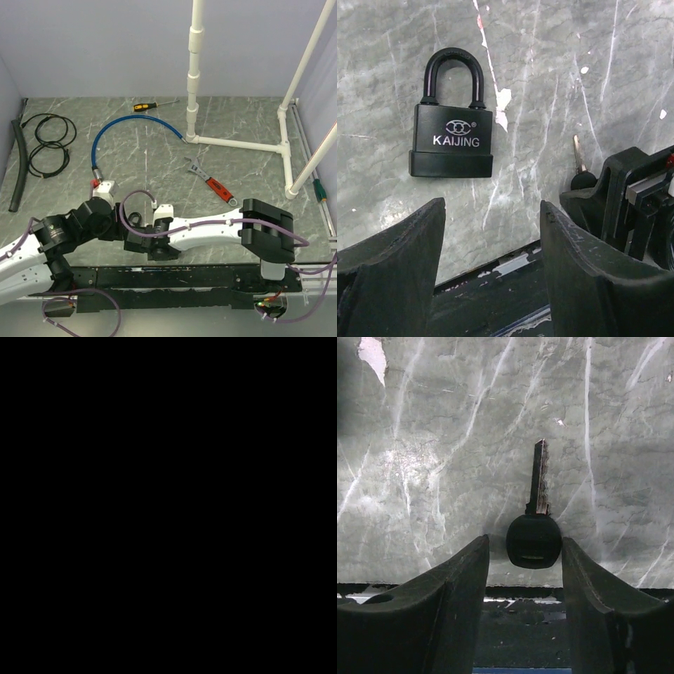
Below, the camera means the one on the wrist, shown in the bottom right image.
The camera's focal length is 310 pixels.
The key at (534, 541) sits 0.2 in from the gripper's fingertips.
